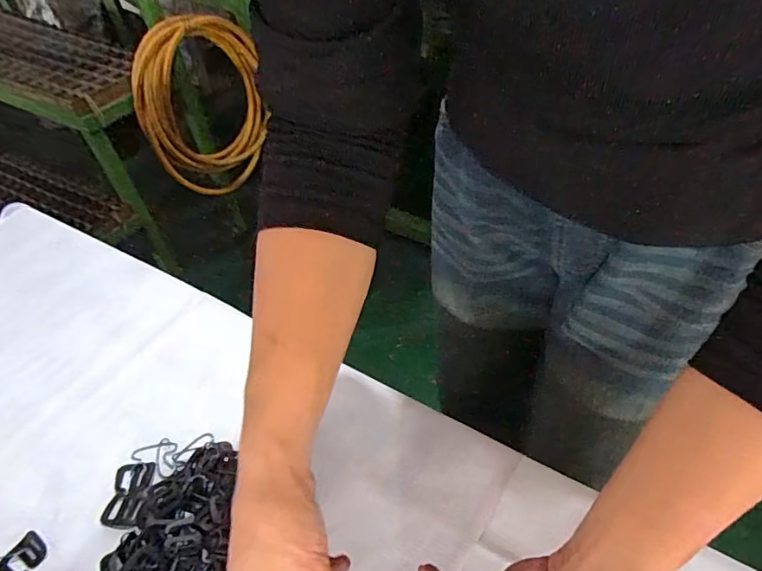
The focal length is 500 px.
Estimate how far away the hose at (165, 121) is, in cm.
121.8
